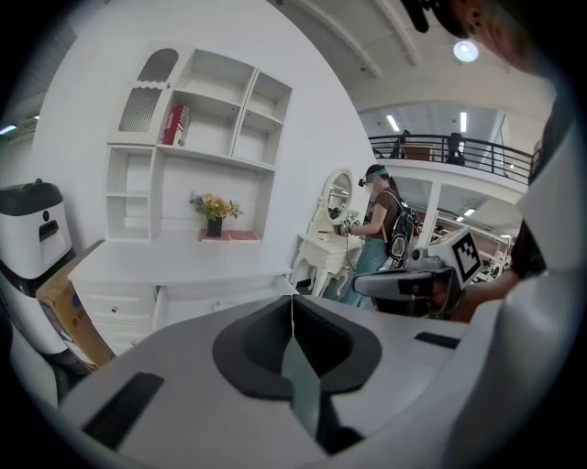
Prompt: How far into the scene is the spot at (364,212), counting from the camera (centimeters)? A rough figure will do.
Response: 206 cm

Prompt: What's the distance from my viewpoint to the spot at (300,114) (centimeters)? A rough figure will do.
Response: 104 cm

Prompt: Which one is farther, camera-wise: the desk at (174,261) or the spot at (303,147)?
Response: The spot at (303,147)

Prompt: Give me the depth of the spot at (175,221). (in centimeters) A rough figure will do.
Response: 78 cm

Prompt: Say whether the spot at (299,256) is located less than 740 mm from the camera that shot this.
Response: No

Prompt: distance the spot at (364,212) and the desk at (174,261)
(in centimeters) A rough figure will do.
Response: 233 cm

